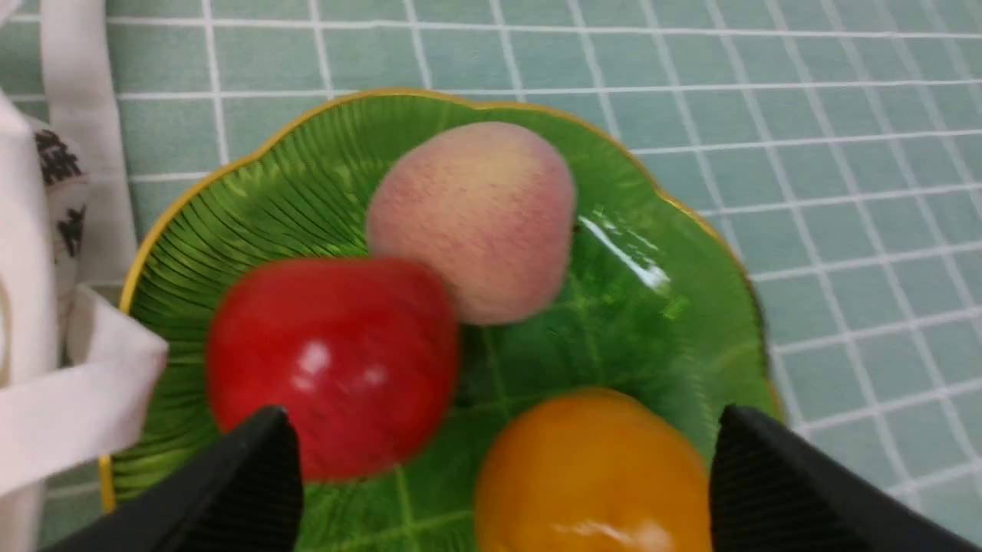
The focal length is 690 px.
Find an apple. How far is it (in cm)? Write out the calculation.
Position in the image: (330, 365)
Edges: (207, 369), (456, 369)
Size in pixels = 456 − 207 = 249 px
Real size ≈ 7.3 cm
Distance = focal length × real size / size in pixels = 690 × 7.3 / 249 = 20.2 cm
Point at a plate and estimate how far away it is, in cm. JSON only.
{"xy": [651, 306], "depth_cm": 30.9}
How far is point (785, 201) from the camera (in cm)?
38.0
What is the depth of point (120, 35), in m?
0.291
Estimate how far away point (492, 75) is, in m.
0.348
